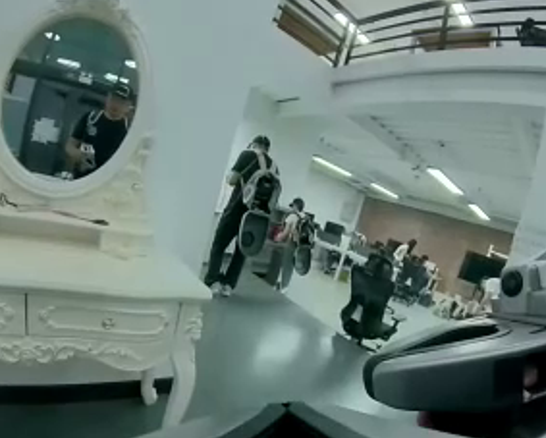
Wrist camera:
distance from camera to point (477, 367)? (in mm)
95 mm or so.
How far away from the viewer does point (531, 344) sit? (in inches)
Approximately 3.6 in.
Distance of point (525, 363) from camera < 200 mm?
yes
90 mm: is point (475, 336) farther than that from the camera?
yes
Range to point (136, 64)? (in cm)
92.5 cm or so.
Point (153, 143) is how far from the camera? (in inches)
It's roughly 39.5 in from the lens.
